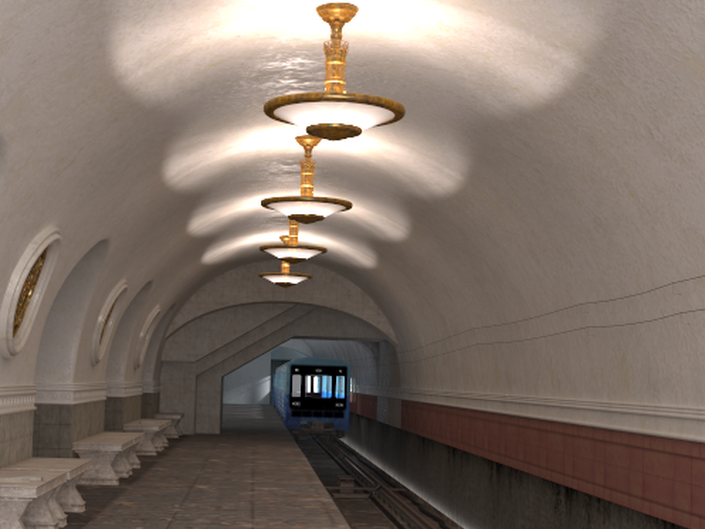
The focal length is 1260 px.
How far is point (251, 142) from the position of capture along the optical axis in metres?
13.8

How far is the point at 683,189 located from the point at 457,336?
11.5m

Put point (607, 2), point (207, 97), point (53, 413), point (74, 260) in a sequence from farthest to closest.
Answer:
point (53, 413) → point (74, 260) → point (207, 97) → point (607, 2)

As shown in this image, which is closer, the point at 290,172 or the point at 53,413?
the point at 53,413

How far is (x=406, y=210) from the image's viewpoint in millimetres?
16861

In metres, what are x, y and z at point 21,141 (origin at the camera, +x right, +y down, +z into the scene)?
(-2.25, -0.84, 8.51)

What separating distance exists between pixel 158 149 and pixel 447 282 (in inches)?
303

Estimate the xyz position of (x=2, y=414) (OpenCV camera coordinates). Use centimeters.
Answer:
(-306, 131, 1085)

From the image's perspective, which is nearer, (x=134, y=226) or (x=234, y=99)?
(x=234, y=99)

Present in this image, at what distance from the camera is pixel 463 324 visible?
1931 centimetres

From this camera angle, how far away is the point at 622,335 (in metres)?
11.4

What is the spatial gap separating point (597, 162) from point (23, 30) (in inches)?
189

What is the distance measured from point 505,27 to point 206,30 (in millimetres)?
2116

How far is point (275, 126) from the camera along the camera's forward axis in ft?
43.1

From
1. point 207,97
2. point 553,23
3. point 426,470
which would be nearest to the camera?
point 553,23

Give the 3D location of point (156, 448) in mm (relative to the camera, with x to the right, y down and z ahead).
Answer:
(-3507, 3303, 22362)

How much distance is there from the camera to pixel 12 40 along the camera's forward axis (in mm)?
6934

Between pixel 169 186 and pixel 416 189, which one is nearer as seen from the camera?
pixel 169 186

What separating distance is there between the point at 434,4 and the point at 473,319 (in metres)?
10.1

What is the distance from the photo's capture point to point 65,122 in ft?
29.7

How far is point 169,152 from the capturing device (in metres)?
12.5

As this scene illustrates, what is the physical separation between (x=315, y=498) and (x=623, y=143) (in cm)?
670

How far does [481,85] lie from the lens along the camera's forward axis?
402 inches
